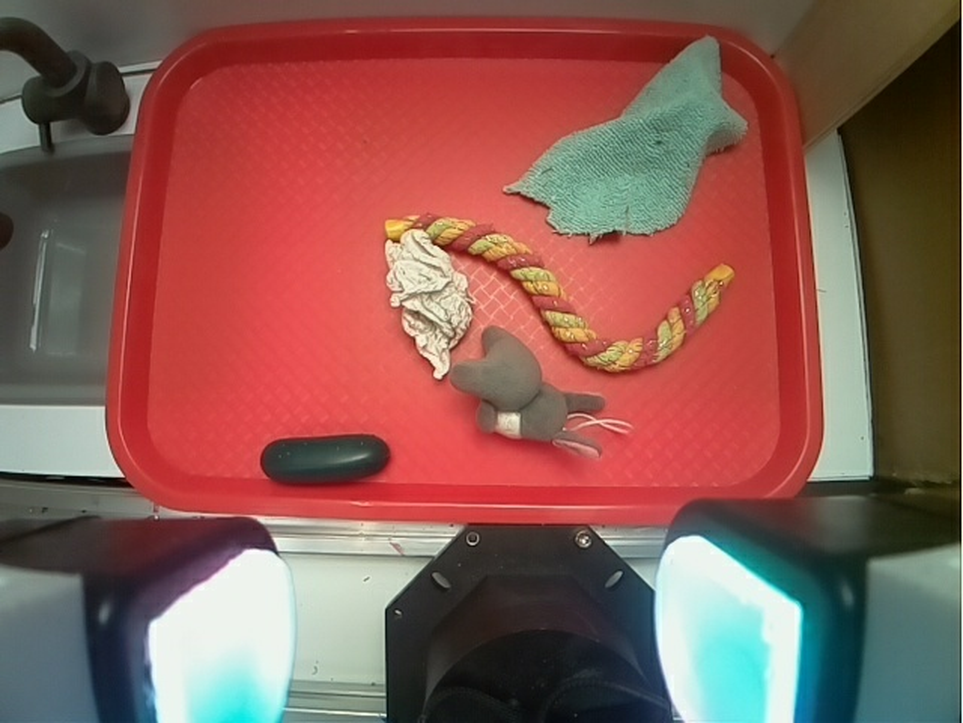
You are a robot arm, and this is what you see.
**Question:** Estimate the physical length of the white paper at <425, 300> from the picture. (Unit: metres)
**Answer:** Approximately 0.063m.

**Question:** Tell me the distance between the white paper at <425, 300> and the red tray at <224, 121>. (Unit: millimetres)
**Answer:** Approximately 183mm.

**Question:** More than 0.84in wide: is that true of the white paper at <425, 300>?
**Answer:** Yes.

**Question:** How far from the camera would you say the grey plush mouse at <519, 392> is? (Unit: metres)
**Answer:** Approximately 0.244m.

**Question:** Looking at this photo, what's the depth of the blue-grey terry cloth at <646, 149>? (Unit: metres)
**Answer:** Approximately 0.277m.

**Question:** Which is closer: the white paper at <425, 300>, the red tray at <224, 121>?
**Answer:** The white paper.

